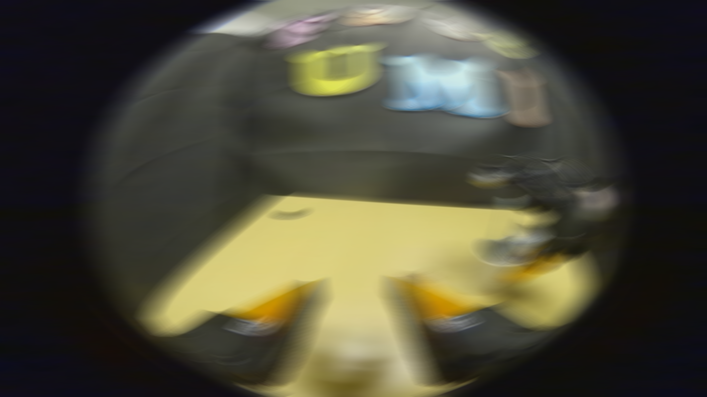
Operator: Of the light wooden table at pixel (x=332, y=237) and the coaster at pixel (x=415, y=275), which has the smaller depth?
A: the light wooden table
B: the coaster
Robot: B
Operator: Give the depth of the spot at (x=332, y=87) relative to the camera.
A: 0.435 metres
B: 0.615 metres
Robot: B
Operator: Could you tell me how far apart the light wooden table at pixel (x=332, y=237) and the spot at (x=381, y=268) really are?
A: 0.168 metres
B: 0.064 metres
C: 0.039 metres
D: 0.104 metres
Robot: A
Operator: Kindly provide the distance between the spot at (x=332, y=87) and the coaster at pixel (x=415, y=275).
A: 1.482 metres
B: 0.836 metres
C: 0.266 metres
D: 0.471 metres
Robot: B
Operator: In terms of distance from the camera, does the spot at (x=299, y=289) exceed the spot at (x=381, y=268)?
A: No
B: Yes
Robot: A
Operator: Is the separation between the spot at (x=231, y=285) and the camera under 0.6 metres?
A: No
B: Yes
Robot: B
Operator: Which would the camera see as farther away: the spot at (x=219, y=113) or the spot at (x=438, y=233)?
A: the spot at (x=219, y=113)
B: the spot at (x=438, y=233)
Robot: A
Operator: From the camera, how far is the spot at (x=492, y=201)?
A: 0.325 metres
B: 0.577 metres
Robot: B
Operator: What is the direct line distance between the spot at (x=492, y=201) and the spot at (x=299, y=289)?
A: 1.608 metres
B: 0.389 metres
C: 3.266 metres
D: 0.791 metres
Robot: D
